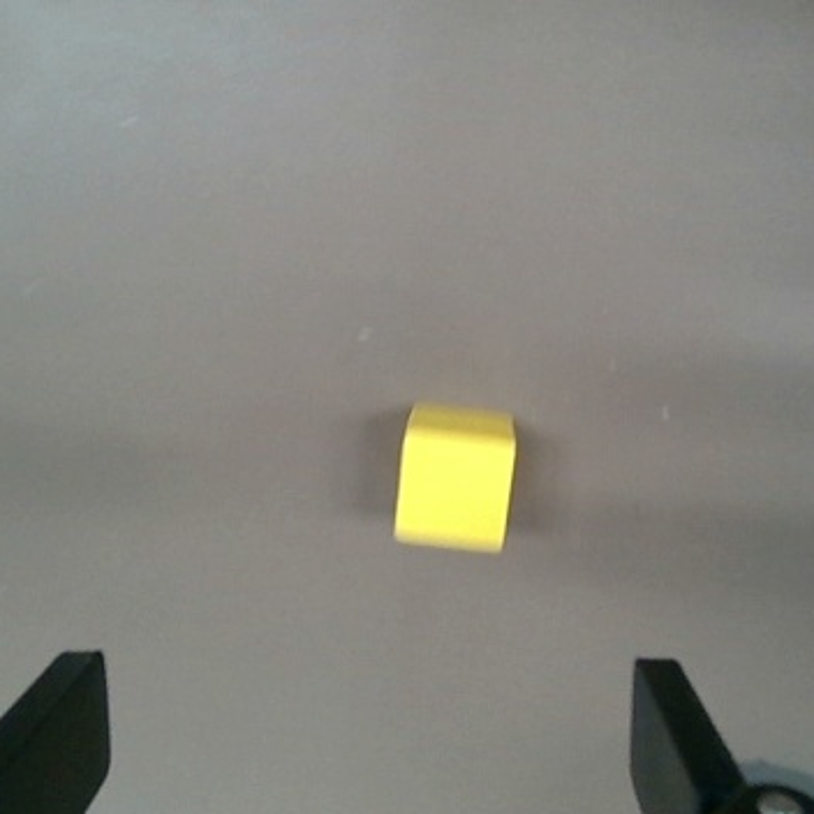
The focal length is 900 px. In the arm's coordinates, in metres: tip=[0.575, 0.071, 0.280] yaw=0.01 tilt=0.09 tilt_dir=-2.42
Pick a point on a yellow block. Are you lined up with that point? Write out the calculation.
Yellow block: at (456, 449)
Spot straight below the gripper: (448, 378)
Offset right in the image ≈ 0.005 m
Offset up in the image ≈ -0.023 m
Image right, in the arm's axes = (cos(yaw), sin(yaw)) = (cos(0.01), sin(0.01)) = (1.000, 0.010)
Image up, in the arm's axes = (-sin(yaw), cos(yaw)) = (-0.010, 1.000)
Move = offset right * image right + offset up * image up = 0.005 * (1.000, 0.010) + (-0.023) * (-0.010, 1.000) = (0.005, -0.023) m
Goal = tip + move = (0.575, 0.071) + (0.005, -0.023) = (0.580, 0.048) m
Distance to move = sqrt(0.005^2 + (-0.023)^2) = 0.024 m
Lined up (within 0.02 m)? 0.024 >= 0.02, so no
